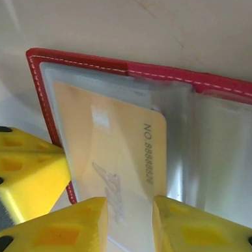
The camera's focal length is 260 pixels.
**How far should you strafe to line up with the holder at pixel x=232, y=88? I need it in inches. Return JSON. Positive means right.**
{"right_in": 1.1}

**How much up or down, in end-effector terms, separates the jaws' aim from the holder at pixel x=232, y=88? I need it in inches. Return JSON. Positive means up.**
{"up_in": 1.9}

